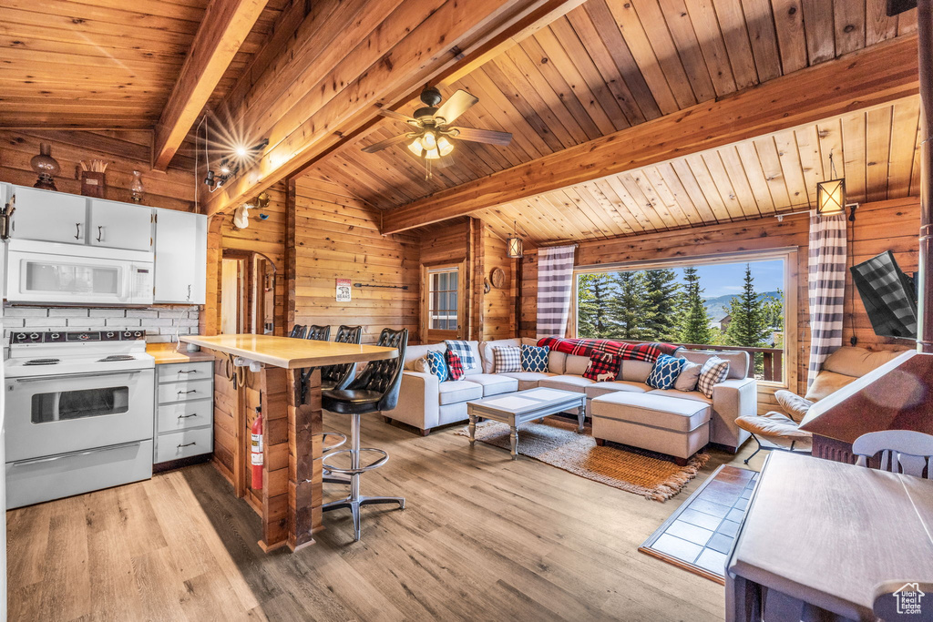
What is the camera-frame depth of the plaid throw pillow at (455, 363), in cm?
489.5
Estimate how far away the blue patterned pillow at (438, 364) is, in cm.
460.9
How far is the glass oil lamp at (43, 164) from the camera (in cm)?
310.4
